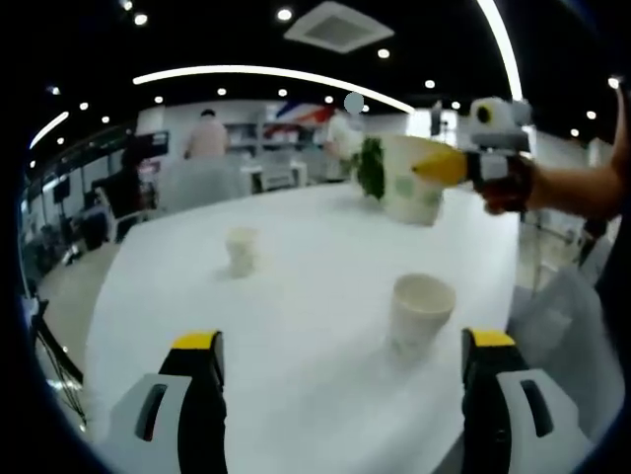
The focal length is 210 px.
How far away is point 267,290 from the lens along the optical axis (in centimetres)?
36.3

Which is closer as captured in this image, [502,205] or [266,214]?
[502,205]

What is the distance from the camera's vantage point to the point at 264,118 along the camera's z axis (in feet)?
14.811

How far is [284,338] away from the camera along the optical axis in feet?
0.880

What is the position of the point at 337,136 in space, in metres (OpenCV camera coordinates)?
(0.015, -0.844, 1.528)

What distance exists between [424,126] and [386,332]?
6263 mm

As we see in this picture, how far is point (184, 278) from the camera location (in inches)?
14.59

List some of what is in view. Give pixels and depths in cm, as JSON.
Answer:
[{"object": "green plant", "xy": [371, 168], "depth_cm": 76.9}, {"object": "white table", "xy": [296, 316], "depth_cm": 31.0}, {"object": "standing person", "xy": [208, 138], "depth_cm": 176.7}]

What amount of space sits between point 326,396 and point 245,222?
64.1 cm

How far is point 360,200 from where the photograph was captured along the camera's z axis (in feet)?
3.301

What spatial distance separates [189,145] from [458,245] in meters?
2.600

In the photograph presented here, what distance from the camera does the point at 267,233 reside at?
605 millimetres

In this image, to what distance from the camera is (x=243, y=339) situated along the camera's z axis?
25.6cm

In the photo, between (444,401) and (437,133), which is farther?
(437,133)

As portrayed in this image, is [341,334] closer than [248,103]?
Yes

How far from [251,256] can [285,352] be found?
0.706 feet

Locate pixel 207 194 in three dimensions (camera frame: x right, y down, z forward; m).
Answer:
(-0.671, -0.256, 0.933)

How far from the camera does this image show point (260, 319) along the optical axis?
0.297m
